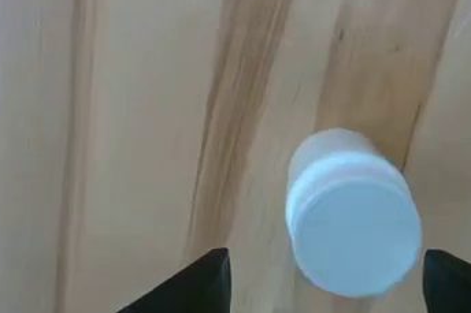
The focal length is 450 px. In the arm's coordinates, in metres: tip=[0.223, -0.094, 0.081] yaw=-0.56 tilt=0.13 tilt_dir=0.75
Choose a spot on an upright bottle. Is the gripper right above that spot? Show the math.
Upright bottle: pixel (352, 216)
Going straight down, the gripper lands at: (320, 238)
Offset right in the picture: about 0.010 m
Offset up in the picture: about 0.006 m
Picture right, in the arm's axes = (cos(yaw), sin(yaw)) = (cos(-0.56), sin(-0.56)) = (0.847, -0.531)
Picture up, in the arm's axes = (-sin(yaw), cos(yaw)) = (0.531, 0.847)
Move = offset right * picture right + offset up * picture up = 0.010 * (0.847, -0.531) + 0.006 * (0.531, 0.847) = (0.012, 0.000) m
Target = tip + move = (0.223, -0.094) + (0.012, 0.000) = (0.235, -0.094) m
Length of the move = sqrt(0.012^2 + 0.000^2) = 0.012 m
Lined up (within 0.02 m)? 0.012 < 0.02, so yes
